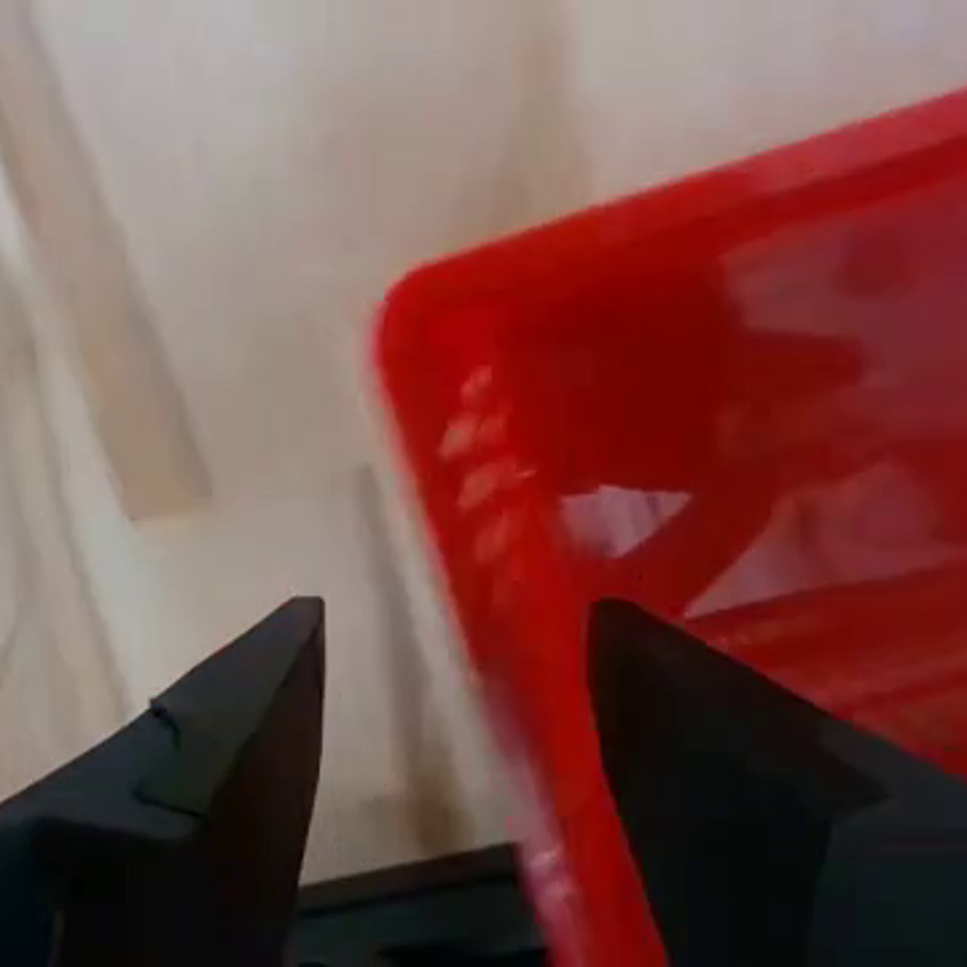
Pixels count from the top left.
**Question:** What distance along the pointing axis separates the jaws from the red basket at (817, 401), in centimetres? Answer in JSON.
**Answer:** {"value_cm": 4.4}

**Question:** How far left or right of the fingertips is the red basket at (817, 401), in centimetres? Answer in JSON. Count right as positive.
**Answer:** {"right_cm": 6.1}

